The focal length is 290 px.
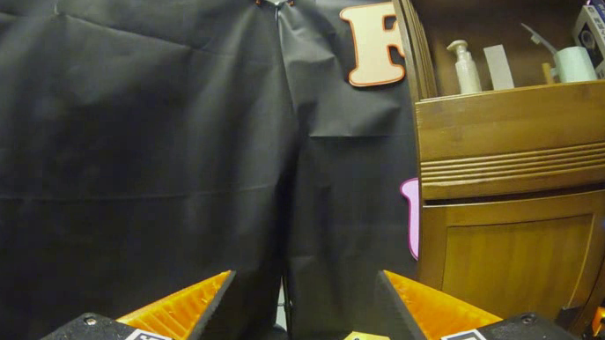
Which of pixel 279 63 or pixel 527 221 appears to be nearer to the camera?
pixel 527 221

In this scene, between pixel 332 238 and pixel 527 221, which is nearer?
pixel 527 221

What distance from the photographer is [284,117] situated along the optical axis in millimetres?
738

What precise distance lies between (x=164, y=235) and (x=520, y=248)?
57.8 centimetres

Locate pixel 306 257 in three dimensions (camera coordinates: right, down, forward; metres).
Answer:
(0.011, 0.268, 0.724)

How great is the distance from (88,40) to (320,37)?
2.372ft

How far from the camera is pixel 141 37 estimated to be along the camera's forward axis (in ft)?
1.460

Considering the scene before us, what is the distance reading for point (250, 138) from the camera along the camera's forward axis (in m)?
0.653

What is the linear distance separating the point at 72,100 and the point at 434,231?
60.4 cm

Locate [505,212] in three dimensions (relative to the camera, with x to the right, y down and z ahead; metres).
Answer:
(0.249, 0.067, 0.279)

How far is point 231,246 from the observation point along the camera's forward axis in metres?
0.568

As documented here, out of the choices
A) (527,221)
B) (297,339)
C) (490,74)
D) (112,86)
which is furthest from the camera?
(297,339)

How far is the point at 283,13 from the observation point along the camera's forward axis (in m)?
0.875

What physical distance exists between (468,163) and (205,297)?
0.325m

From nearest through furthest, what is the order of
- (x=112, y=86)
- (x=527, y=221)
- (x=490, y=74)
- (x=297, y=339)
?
1. (x=527, y=221)
2. (x=112, y=86)
3. (x=490, y=74)
4. (x=297, y=339)

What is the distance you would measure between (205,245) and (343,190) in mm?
391

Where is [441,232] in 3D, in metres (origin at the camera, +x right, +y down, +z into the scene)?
(0.179, 0.097, 0.328)

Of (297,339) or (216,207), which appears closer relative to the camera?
(216,207)

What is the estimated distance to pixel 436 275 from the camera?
33.4 cm

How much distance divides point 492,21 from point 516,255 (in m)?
0.671

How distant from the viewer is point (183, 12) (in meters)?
0.519

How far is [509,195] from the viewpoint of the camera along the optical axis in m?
0.280

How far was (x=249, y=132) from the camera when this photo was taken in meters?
0.656
